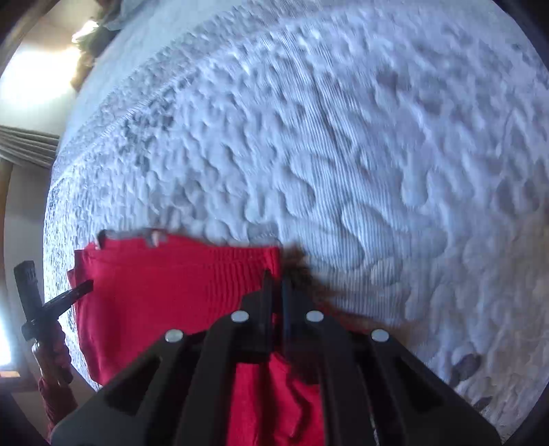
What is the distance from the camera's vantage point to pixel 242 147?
0.154 m

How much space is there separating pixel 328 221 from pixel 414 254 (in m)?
0.054

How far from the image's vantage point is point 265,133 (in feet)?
0.479

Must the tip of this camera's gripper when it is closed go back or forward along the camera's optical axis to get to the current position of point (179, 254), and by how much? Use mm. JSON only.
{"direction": "forward", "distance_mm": 35}

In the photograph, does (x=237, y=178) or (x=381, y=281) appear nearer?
(x=381, y=281)

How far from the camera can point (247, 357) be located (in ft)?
0.225

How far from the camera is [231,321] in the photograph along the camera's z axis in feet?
0.243

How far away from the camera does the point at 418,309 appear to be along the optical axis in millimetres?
90

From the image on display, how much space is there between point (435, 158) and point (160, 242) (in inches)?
9.05

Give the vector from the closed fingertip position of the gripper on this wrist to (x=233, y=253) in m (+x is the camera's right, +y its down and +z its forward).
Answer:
(-0.030, -0.017, 0.013)

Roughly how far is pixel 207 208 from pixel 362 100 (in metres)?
0.142

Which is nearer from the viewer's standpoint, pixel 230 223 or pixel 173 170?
pixel 230 223

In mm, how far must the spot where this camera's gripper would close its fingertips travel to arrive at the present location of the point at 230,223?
55

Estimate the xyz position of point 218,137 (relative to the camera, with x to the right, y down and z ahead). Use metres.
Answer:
(-0.050, -0.077, 0.167)

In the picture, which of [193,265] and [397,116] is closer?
[397,116]

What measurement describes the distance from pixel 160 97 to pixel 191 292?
275 mm

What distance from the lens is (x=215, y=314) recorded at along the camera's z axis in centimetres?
13.6

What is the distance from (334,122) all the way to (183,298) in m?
0.172

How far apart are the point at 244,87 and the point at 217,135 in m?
0.053

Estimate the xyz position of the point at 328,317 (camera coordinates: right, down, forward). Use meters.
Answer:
(0.021, 0.037, 0.077)

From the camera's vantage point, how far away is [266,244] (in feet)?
0.443

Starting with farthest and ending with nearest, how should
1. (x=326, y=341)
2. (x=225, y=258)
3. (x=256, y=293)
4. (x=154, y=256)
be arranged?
(x=154, y=256), (x=225, y=258), (x=256, y=293), (x=326, y=341)

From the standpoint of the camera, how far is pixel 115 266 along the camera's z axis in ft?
0.662

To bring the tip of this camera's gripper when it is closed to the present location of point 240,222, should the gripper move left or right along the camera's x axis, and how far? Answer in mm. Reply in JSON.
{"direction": "left", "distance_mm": 26}

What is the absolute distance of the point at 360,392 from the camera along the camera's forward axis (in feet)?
0.132

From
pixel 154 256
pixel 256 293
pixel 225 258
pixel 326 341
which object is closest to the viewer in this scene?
pixel 326 341

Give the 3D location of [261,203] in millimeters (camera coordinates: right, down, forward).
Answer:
(-9, -15, 140)
